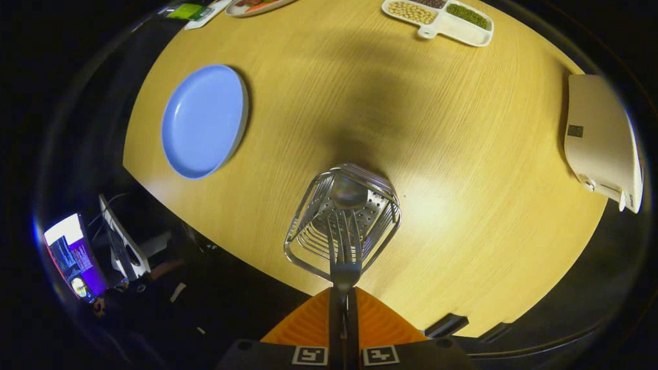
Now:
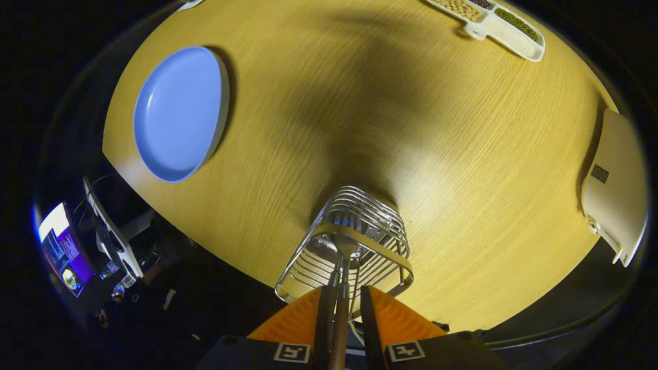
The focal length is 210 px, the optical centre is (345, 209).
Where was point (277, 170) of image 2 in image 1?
[287, 162]
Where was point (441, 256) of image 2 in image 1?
[442, 231]
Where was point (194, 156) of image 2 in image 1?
[215, 157]
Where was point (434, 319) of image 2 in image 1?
[450, 311]
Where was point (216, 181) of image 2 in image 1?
[235, 178]
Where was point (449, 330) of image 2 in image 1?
[469, 324]
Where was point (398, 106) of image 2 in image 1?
[378, 101]
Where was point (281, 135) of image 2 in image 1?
[290, 133]
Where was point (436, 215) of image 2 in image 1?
[427, 188]
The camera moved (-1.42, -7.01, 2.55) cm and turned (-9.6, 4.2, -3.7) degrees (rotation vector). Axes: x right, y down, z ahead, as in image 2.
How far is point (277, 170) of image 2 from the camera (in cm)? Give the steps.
In image 1: (287, 162)
Lens distortion: too large to triangulate
Depth ≈ 21.4 cm
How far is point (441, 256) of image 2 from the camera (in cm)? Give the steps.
In image 1: (442, 231)
Lens distortion: too large to triangulate
Depth ≈ 23.4 cm
